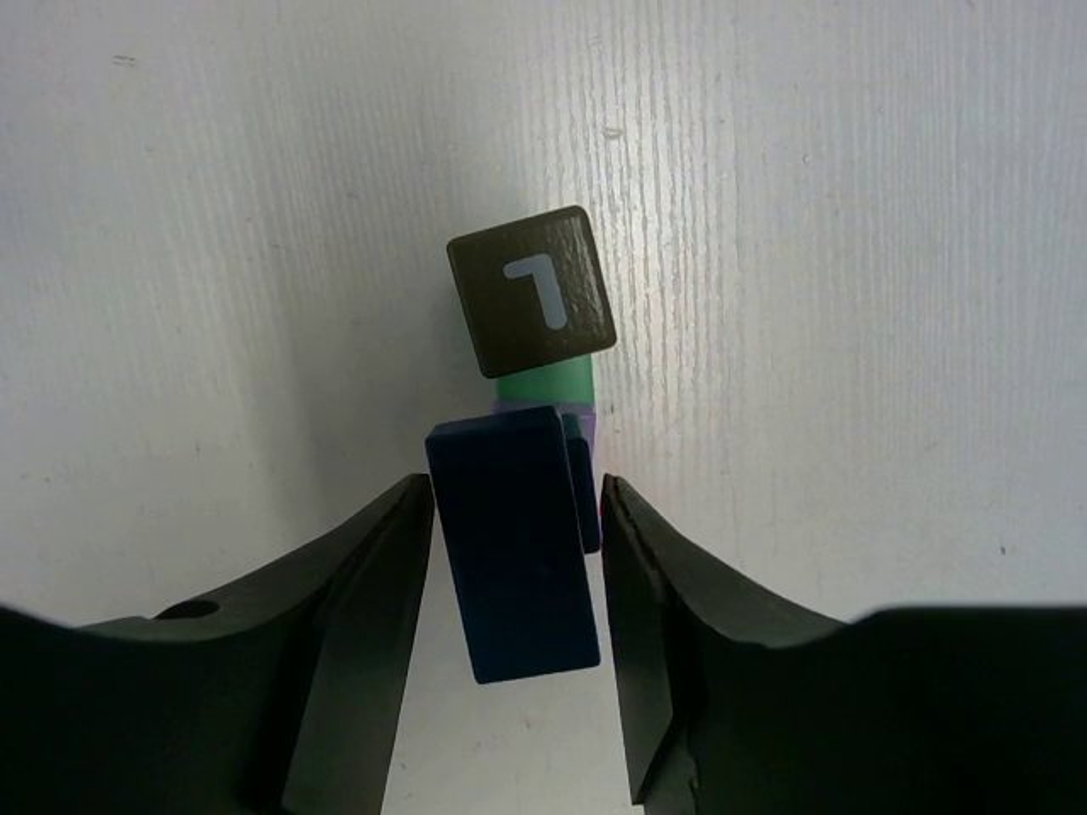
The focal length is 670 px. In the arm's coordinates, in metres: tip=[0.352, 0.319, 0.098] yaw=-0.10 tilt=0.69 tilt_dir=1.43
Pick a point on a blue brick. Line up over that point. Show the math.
Blue brick: pixel (500, 471)
Where the gripper would land: (515, 491)
Error right in the picture ~ -0.004 m
Error up in the picture ~ 0.006 m
Picture right, in the arm's axes = (cos(yaw), sin(yaw)) = (cos(-0.10), sin(-0.10)) = (0.995, -0.100)
Picture up, in the arm's axes = (-sin(yaw), cos(yaw)) = (0.100, 0.995)
Move = error right * picture right + error up * picture up = -0.004 * (0.995, -0.100) + 0.006 * (0.100, 0.995) = (-0.003, 0.006) m
Target = tip + move = (0.352, 0.319) + (-0.003, 0.006) = (0.349, 0.325) m
Length of the move = sqrt((-0.003)**2 + 0.006**2) = 0.007 m
Lined up already (within 0.02 m)? 0.007 < 0.02, so yes
